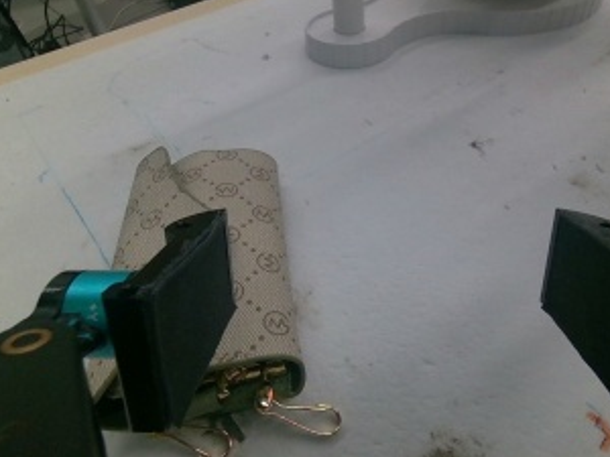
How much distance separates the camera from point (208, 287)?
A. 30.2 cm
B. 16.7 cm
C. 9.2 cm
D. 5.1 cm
C. 9.2 cm

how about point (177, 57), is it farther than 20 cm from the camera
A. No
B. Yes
B. Yes

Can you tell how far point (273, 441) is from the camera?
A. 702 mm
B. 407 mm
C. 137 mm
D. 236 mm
C. 137 mm

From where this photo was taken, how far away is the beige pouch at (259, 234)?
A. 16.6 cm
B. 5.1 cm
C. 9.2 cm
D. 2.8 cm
A. 16.6 cm

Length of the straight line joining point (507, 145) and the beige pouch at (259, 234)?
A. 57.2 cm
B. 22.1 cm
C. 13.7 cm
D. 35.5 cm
C. 13.7 cm

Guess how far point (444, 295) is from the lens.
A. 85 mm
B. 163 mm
B. 163 mm

